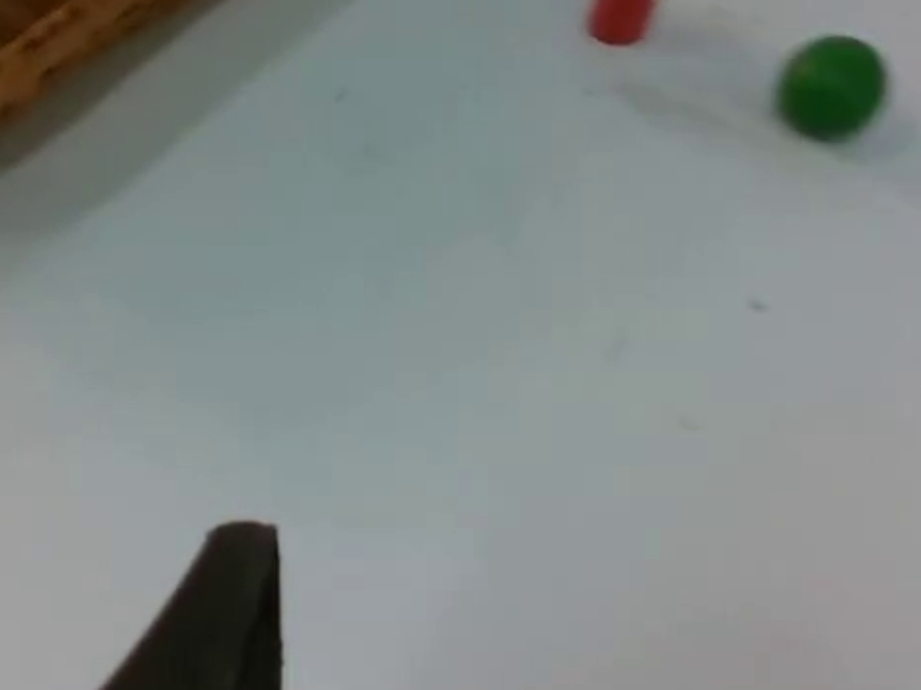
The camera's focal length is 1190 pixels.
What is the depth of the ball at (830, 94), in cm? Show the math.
Real span ≈ 4.4 cm
Opposite edges: (815, 140), (849, 38)
Apparent span = √((849 - 815)² + (140 - 38)²) = 108 px
Distance = focal length × real span / apparent span = 1190 × 4.4 / 108 = 48.5 cm
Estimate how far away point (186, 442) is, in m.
0.428
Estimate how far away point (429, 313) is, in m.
0.463
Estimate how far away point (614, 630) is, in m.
0.389
